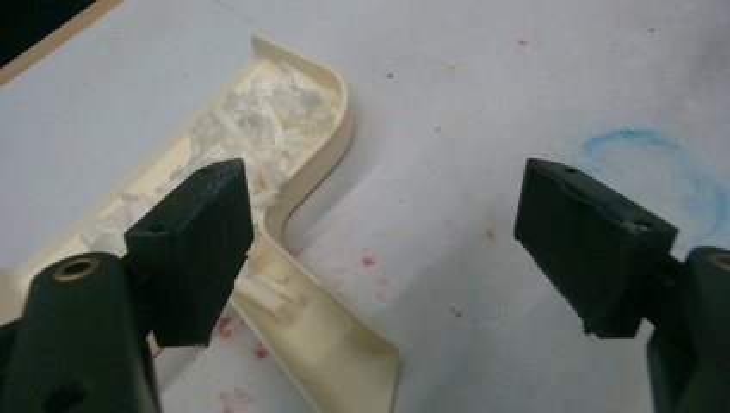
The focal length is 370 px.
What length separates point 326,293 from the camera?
13.6 cm

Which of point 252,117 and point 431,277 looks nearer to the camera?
point 431,277

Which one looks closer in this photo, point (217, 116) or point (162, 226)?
point (162, 226)

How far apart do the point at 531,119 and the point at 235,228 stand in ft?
0.400

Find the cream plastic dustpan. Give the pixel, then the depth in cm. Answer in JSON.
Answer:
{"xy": [319, 345], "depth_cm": 12.9}

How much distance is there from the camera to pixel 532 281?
12.1 cm

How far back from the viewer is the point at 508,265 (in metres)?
0.125

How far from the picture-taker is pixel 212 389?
0.432ft

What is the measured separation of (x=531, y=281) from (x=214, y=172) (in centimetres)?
10.2

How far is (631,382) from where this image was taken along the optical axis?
10.1 cm

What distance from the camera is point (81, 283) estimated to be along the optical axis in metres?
0.063

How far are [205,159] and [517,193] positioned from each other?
0.408 ft

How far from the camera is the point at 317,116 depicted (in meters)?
0.155

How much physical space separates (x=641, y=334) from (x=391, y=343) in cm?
7.3

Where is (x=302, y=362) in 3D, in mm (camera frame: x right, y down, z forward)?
(-21, 54, 127)

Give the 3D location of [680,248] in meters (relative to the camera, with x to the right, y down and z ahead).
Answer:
(0.098, 0.013, 0.114)

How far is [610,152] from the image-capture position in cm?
13.5

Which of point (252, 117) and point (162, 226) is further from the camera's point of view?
point (252, 117)
